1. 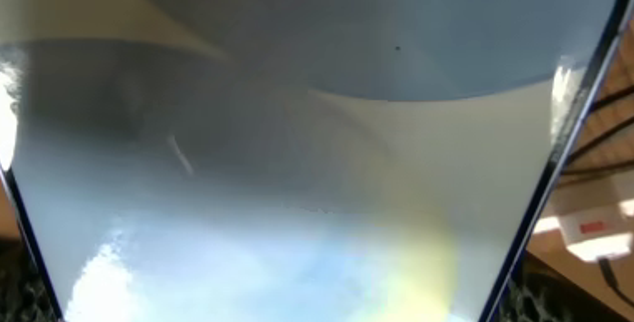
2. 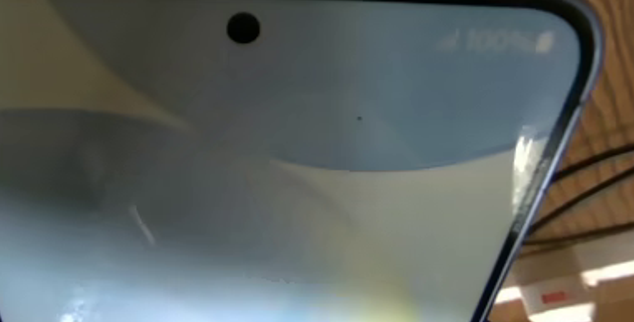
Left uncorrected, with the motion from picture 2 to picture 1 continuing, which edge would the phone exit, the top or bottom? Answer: top
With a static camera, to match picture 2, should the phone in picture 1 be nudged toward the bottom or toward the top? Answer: toward the bottom
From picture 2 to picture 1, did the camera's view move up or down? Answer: down
